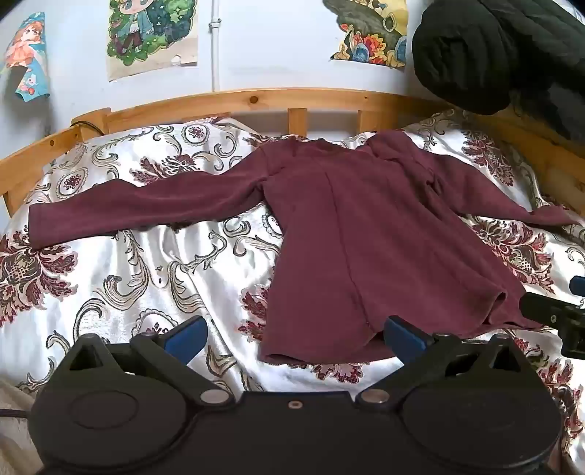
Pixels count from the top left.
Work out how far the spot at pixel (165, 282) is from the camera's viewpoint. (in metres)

approx. 0.283 m

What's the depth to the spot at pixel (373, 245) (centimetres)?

approx. 35.6 cm

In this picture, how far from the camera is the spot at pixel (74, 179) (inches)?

approx. 12.7 in

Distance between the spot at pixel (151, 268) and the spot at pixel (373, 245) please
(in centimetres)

approx. 28.3 cm

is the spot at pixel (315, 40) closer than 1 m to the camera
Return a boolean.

true

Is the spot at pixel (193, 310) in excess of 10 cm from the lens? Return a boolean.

true

